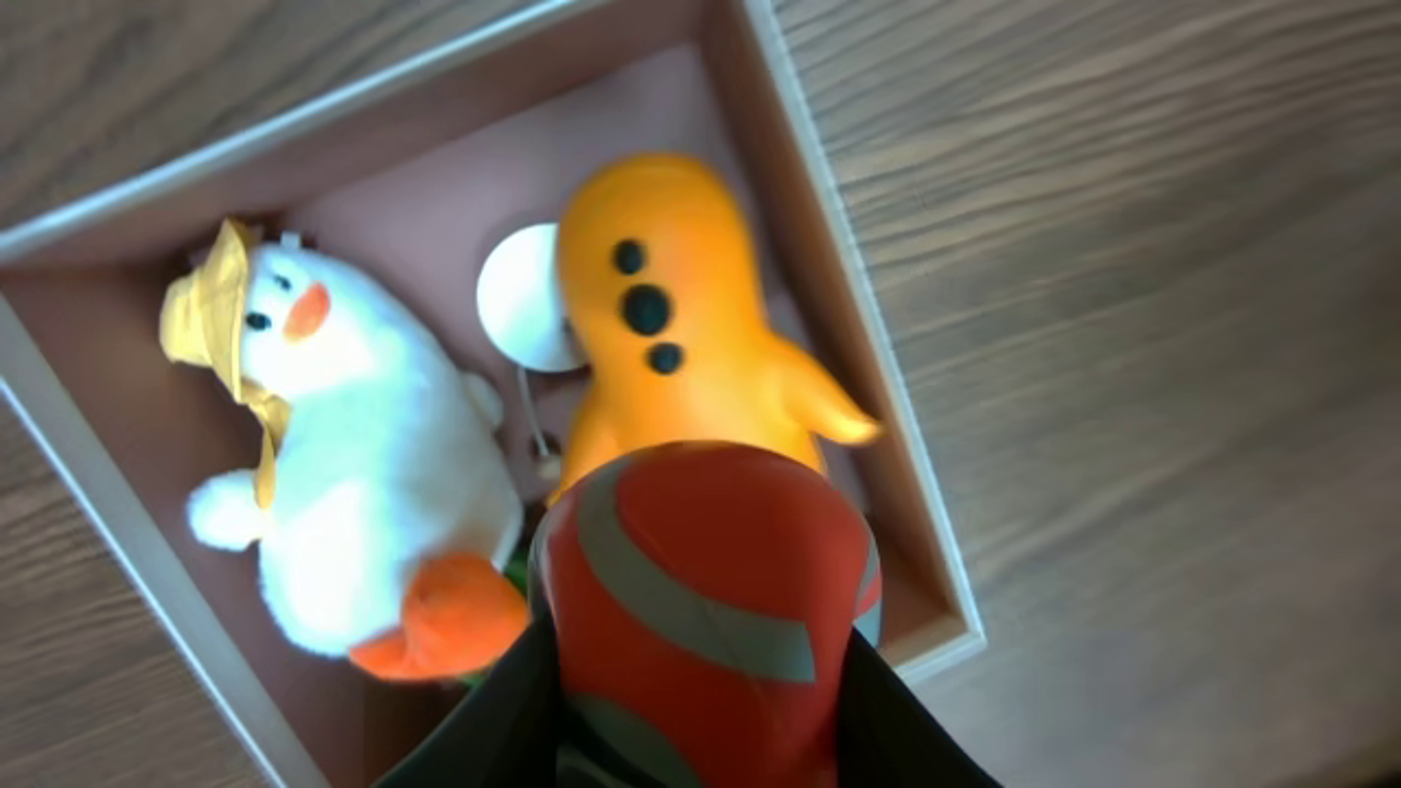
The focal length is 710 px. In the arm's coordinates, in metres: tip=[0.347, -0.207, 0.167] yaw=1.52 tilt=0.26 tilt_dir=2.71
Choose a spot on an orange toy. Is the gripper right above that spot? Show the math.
Orange toy: pixel (703, 379)
Spot straight below the gripper: (696, 647)
Offset right in the picture ~ 0.012 m
Offset up in the picture ~ 0.016 m
Picture right, in the arm's axes = (cos(yaw), sin(yaw)) = (cos(1.52), sin(1.52)) = (0.051, 0.999)
Picture up, in the arm's axes = (-sin(yaw), cos(yaw)) = (-0.999, 0.051)
Move = offset right * picture right + offset up * picture up = 0.012 * (0.051, 0.999) + 0.016 * (-0.999, 0.051) = (-0.015, 0.013) m
Target = tip + move = (0.347, -0.207) + (-0.015, 0.013) = (0.332, -0.194) m
Length of the move = sqrt((-0.015)**2 + 0.013**2) = 0.01985 m
Lined up (within 0.02 m)? 0.01985 < 0.02, so yes
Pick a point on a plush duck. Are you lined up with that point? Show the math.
Plush duck: pixel (377, 502)
Spot straight below the gripper: (696, 647)
Offset right in the picture ~ -0.078 m
Offset up in the picture ~ -0.018 m (as if seen from straight overhead; perspective puts the point's pixel above the landing spot)
Picture right, in the arm's axes = (cos(yaw), sin(yaw)) = (cos(1.52), sin(1.52)) = (0.051, 0.999)
Picture up, in the arm's axes = (-sin(yaw), cos(yaw)) = (-0.999, 0.051)
Move = offset right * picture right + offset up * picture up = -0.078 * (0.051, 0.999) + (-0.018) * (-0.999, 0.051) = (0.014, -0.079) m
Target = tip + move = (0.347, -0.207) + (0.014, -0.079) = (0.361, -0.286) m
Length of the move = sqrt(0.014**2 + (-0.079)**2) = 0.080 m
Lined up (within 0.02 m)? 0.080 >= 0.02, so no
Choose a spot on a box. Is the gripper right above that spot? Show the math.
Box: pixel (434, 156)
Spot straight below the gripper: (696, 647)
Offset right in the picture ~ -0.073 m
Offset up in the picture ~ 0.081 m
Picture right, in the arm's axes = (cos(yaw), sin(yaw)) = (cos(1.52), sin(1.52)) = (0.051, 0.999)
Picture up, in the arm's axes = (-sin(yaw), cos(yaw)) = (-0.999, 0.051)
Move = offset right * picture right + offset up * picture up = -0.073 * (0.051, 0.999) + 0.081 * (-0.999, 0.051) = (-0.085, -0.069) m
Target = tip + move = (0.347, -0.207) + (-0.085, -0.069) = (0.262, -0.276) m
Length of the move = sqrt((-0.085)**2 + (-0.069)**2) = 0.109 m
Lined up (within 0.02 m)? 0.109 >= 0.02, so no
